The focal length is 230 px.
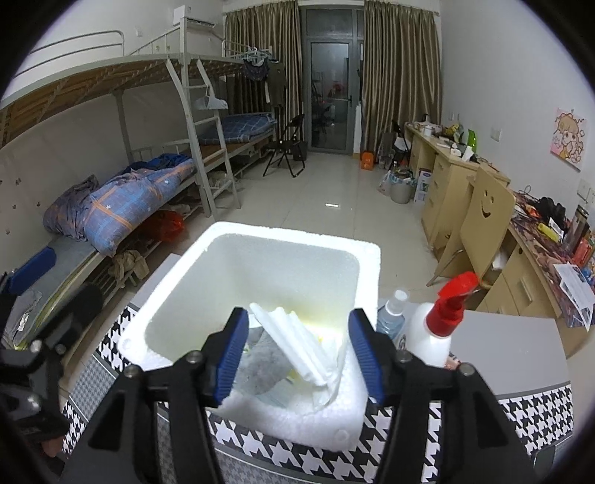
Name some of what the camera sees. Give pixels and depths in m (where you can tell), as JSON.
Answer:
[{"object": "houndstooth-patterned table", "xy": [539, 413]}, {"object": "wooden chair", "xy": [479, 223], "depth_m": 0.799}, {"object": "white foam box", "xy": [366, 271], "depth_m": 0.181}, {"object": "grey cloth", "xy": [260, 368]}, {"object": "folded white cloth", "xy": [297, 342]}, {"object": "red trigger", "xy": [442, 324], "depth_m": 0.139}]

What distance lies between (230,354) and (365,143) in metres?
3.564

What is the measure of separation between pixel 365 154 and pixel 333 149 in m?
0.814

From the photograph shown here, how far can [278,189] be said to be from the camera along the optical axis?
2.422 metres

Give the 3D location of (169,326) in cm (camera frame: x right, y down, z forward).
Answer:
(-10.9, 6.2, 16.4)

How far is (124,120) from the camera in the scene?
4.996 feet

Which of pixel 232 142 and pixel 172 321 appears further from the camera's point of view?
pixel 232 142

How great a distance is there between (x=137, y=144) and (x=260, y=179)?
157.0 centimetres

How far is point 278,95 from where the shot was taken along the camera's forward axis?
2.720 metres

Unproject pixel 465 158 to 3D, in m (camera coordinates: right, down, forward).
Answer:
(1.192, -0.675, 1.195)

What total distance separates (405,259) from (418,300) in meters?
0.378

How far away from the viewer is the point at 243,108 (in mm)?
3150

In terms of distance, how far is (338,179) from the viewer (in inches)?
103.03

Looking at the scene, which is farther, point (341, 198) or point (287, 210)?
point (341, 198)

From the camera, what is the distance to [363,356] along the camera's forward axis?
92 millimetres

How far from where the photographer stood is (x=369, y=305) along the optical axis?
0.154 meters

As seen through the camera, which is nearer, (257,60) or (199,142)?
(257,60)

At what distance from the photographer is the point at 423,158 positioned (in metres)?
1.935
